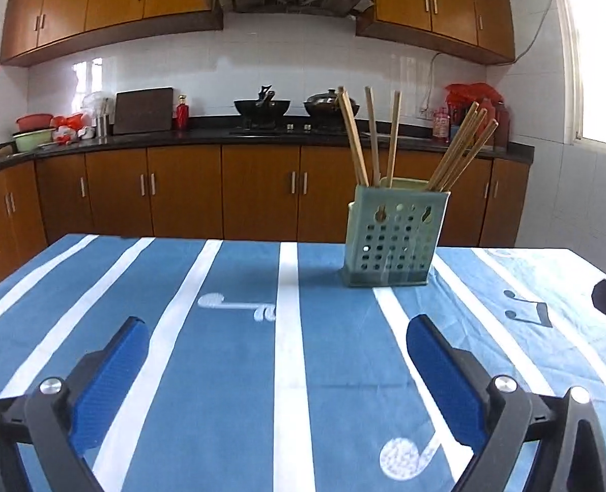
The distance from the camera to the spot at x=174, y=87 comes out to 1.8m.
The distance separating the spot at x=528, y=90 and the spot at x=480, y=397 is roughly 2.4m.
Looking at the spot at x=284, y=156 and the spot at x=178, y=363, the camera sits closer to the spot at x=178, y=363.
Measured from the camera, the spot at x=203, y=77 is 1.8m away.
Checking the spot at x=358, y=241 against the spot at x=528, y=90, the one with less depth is the spot at x=358, y=241.
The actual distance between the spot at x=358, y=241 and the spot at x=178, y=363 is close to 0.3m.
